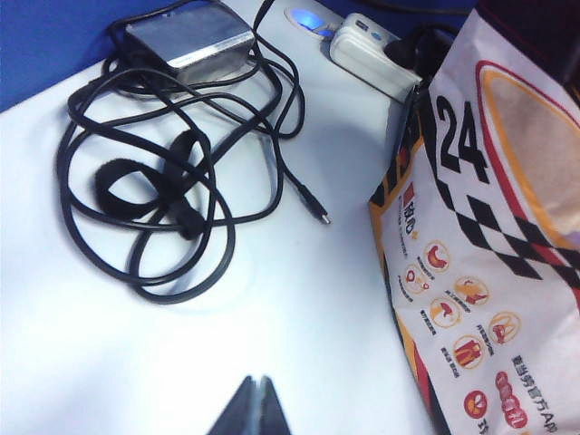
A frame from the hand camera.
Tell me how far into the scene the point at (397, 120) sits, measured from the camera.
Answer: 44.2 centimetres, roughly.
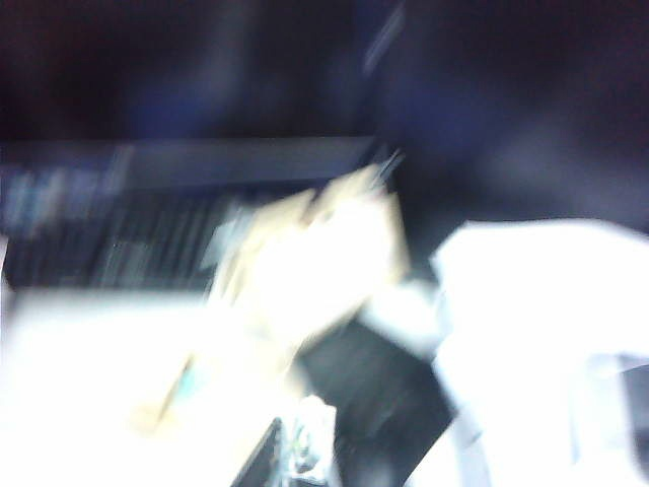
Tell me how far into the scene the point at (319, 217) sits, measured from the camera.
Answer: 50.4 centimetres, roughly.
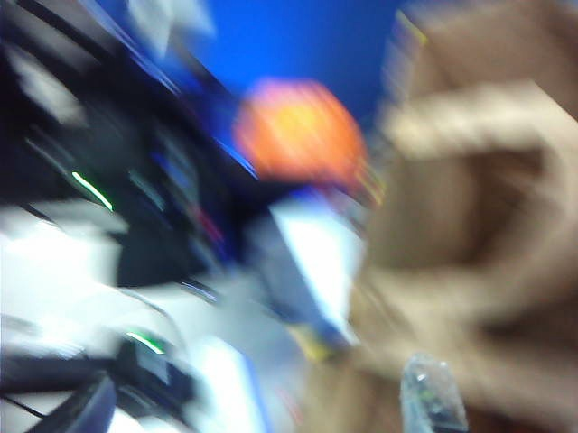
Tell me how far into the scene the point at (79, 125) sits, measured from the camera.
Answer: 21.7 centimetres, roughly.
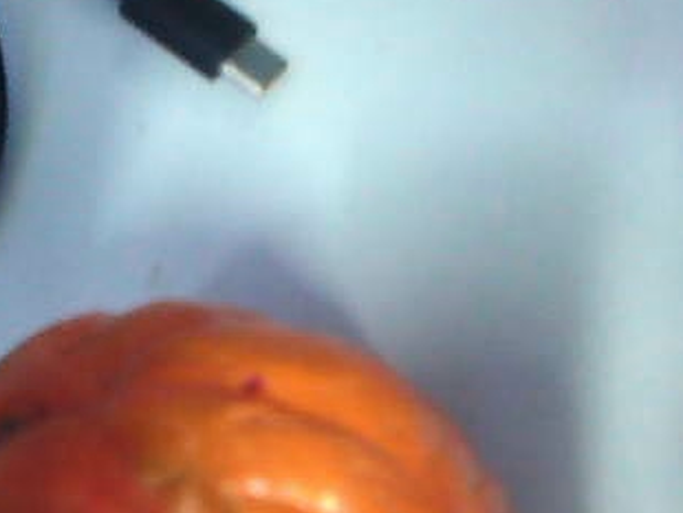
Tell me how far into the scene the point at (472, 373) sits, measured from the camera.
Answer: 13.5 centimetres, roughly.
